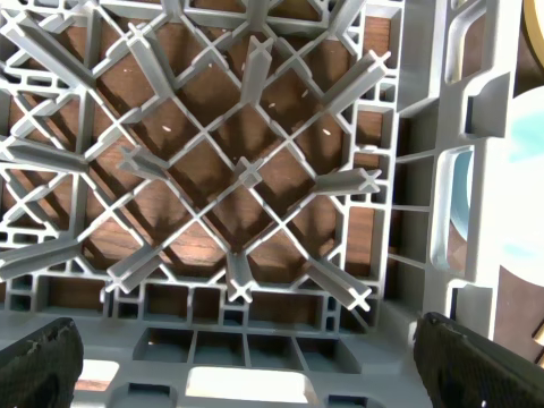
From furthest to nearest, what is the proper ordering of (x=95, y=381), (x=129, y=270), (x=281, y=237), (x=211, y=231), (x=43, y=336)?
(x=281, y=237) → (x=211, y=231) → (x=95, y=381) → (x=129, y=270) → (x=43, y=336)

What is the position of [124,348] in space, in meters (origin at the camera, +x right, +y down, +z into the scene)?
(-0.082, 0.080, 0.197)

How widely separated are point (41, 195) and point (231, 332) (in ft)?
0.490

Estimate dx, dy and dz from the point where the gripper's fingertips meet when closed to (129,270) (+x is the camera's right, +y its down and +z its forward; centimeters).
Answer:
(-5.6, -0.4, 6.7)

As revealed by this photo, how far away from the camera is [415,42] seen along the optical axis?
0.233 meters

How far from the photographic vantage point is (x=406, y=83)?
0.790ft

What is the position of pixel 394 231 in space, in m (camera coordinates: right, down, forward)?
(0.084, 0.019, 0.259)

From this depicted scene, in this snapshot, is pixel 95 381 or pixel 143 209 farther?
pixel 143 209

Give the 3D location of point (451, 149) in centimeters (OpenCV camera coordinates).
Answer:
(9.1, -2.8, 19.5)

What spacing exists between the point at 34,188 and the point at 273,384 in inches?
7.71

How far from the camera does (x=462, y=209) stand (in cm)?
22.5

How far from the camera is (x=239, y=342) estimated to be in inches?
9.20

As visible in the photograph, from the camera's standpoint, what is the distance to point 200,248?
0.249 metres

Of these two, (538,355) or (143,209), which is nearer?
(143,209)

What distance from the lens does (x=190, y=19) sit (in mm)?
238

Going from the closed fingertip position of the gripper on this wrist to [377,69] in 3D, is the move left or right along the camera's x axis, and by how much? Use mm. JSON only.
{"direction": "right", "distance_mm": 55}

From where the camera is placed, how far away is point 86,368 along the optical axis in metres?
0.180

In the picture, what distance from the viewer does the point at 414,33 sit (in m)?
0.236

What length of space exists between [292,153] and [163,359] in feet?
0.482

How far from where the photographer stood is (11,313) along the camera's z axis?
217mm

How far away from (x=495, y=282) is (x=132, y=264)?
0.165m

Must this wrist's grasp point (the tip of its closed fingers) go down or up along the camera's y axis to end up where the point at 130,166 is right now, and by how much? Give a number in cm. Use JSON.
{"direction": "up", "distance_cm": 5.2}

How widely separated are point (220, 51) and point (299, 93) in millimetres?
60

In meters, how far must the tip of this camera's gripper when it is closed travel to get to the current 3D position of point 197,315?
0.162

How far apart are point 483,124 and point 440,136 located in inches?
1.07

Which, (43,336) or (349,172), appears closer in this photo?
(43,336)

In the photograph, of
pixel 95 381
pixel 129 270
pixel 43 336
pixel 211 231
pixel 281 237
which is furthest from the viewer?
pixel 281 237
